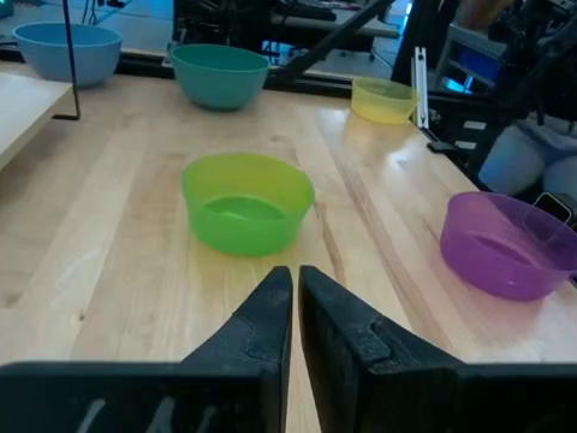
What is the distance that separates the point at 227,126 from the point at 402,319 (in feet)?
1.19

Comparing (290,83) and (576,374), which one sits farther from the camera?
(290,83)

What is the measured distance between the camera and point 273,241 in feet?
1.06

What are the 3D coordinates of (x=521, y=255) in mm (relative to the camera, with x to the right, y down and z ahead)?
(235, 40, 409)

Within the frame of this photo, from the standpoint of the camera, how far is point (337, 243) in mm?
361

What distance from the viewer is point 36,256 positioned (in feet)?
0.92

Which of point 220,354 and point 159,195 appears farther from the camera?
point 159,195

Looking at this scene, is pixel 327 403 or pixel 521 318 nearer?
pixel 327 403

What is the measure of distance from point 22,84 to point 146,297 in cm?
34.6

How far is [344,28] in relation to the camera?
0.73 m

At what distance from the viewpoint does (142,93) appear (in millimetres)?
601

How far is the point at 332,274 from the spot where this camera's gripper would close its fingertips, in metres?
0.22

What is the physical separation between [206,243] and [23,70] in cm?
52.1

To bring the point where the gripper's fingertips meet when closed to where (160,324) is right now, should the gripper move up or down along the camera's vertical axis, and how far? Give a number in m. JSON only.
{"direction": "down", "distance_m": 0.052}

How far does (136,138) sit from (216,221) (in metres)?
0.23

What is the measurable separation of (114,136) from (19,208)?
0.561ft

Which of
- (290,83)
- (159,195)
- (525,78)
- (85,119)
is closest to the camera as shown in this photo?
(159,195)

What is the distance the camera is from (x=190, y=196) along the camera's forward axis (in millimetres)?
321

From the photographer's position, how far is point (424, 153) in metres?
0.58

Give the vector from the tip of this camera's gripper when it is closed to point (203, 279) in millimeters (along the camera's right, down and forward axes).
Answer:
(-67, 28, 184)

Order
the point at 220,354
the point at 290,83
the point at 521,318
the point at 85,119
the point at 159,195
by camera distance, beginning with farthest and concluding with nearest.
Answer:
the point at 290,83, the point at 85,119, the point at 159,195, the point at 521,318, the point at 220,354

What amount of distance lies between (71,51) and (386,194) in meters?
0.43

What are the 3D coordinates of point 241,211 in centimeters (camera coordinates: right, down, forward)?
(-4.7, -0.5, 37.8)

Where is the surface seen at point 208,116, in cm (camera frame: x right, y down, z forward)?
(-11.8, -14.7, 56.4)

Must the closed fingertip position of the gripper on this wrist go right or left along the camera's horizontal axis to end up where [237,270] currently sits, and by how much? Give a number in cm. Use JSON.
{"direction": "left", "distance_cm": 4.3}

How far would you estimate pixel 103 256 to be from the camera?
29.4cm

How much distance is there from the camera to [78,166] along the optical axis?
396mm
